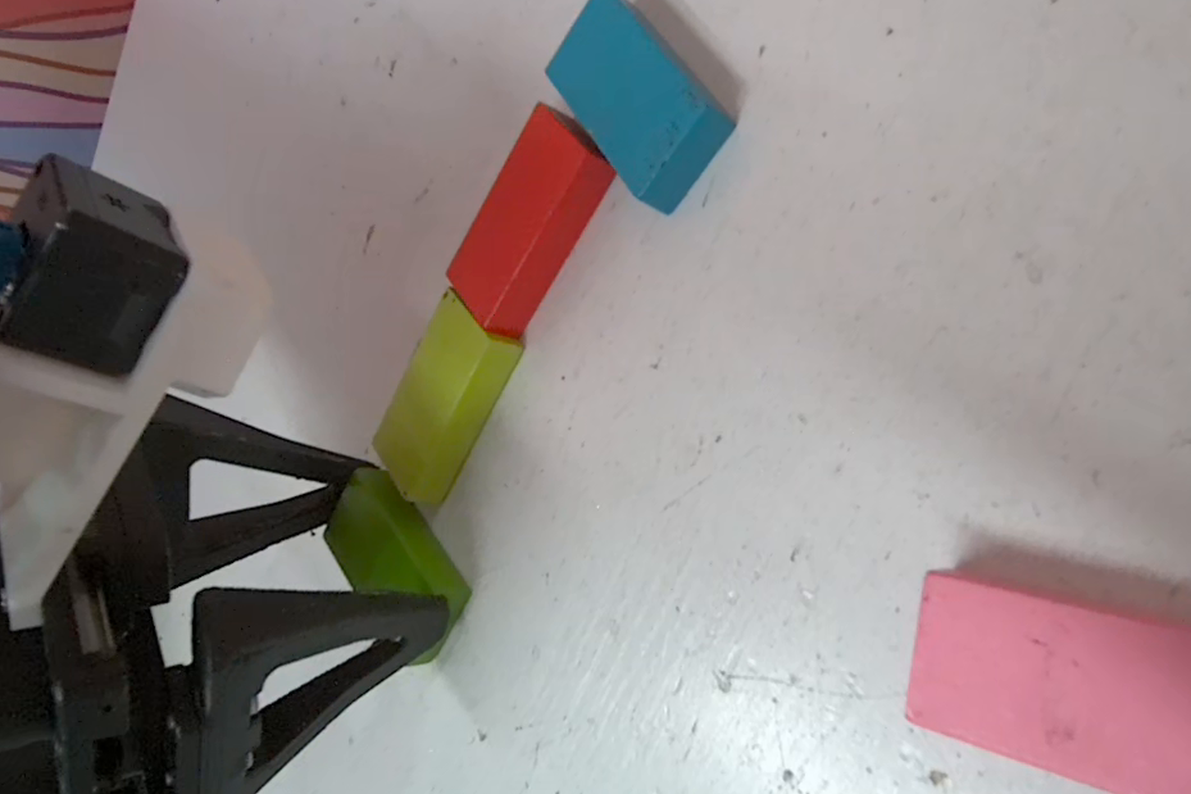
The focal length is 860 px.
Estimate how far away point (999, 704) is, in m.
0.163
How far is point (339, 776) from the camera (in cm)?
31.3
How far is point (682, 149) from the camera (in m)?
0.227
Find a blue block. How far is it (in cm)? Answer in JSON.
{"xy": [639, 100], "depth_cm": 23.5}
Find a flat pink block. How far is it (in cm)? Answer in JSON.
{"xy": [1100, 720], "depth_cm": 15.2}
